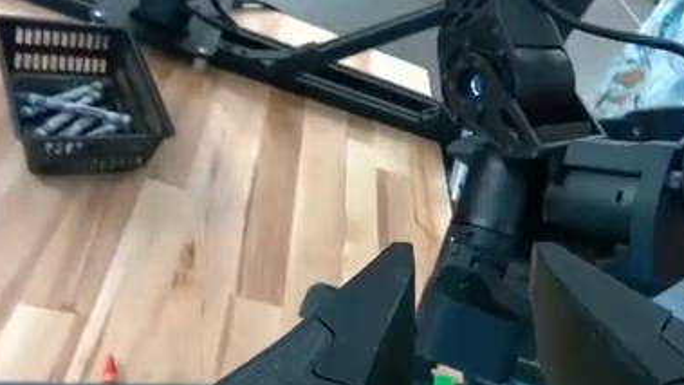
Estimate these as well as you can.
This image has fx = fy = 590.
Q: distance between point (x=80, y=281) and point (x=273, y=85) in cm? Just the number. 34.0
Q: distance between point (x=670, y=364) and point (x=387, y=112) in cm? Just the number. 68.9
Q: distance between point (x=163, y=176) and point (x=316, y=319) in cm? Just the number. 49.8
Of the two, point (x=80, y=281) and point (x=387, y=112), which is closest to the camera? point (x=80, y=281)
